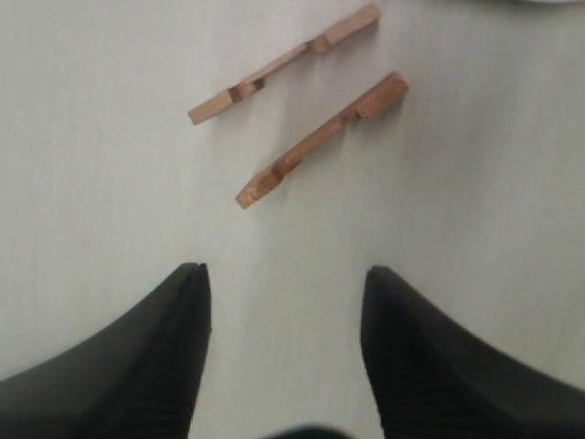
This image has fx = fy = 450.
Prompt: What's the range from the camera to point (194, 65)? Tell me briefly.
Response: I'd say 0.182 metres.

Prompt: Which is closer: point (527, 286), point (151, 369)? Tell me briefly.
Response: Point (151, 369) sits closer.

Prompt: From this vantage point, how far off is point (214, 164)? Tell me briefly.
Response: 0.194 metres or so.

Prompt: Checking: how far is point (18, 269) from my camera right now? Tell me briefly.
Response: I'd estimate 0.232 metres.

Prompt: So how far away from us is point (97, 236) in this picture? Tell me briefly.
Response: Roughly 0.217 metres.

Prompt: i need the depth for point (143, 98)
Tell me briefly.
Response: Estimated at 0.191 metres.

